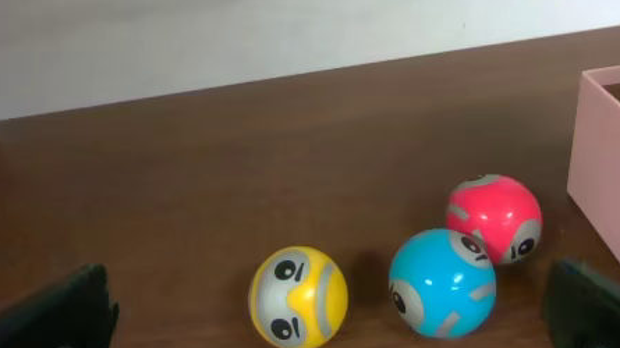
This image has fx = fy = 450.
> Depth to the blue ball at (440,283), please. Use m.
0.233 m.
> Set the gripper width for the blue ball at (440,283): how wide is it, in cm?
5.6 cm.
